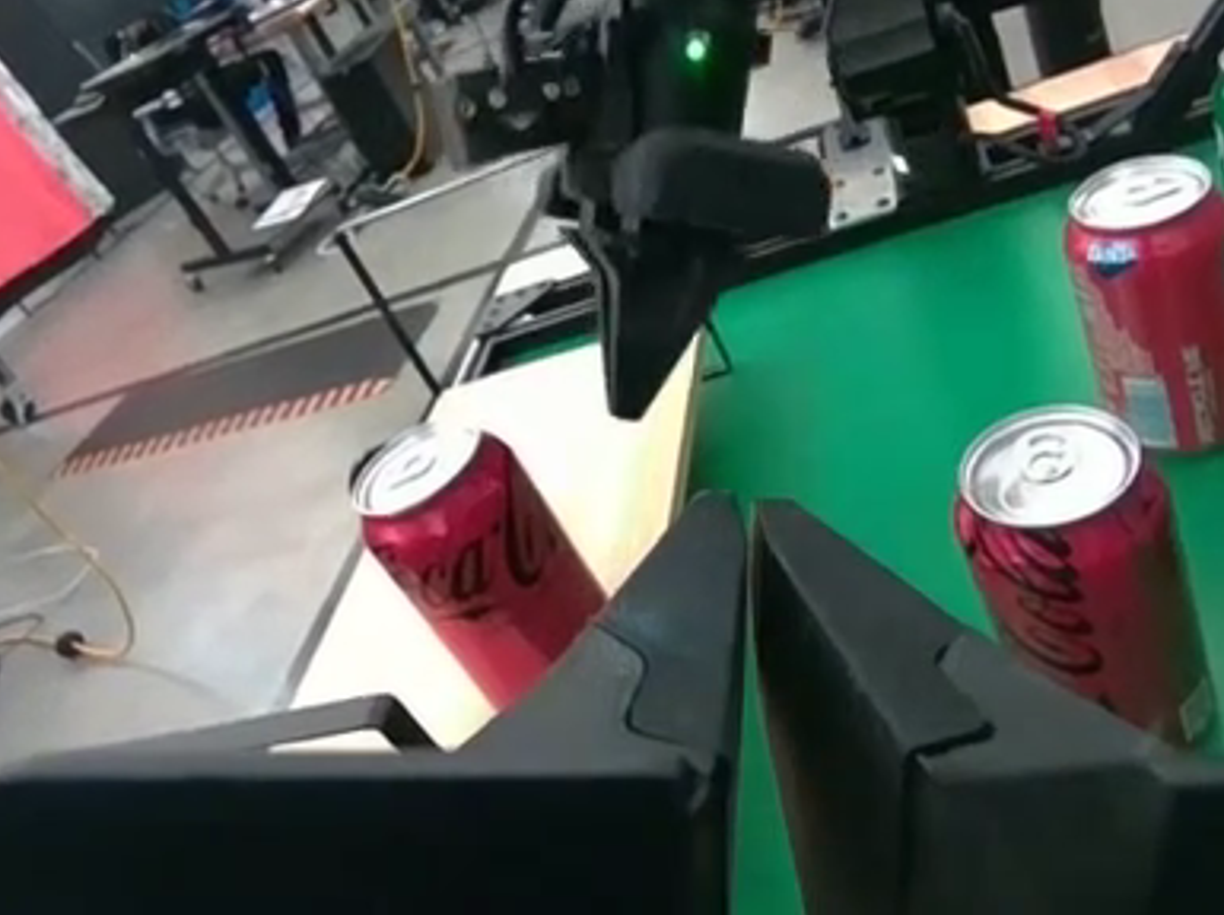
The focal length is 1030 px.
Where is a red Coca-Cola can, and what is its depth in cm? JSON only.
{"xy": [1063, 509], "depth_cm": 30.1}
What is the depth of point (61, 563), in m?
2.890
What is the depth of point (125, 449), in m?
3.393
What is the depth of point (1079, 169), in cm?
68.4
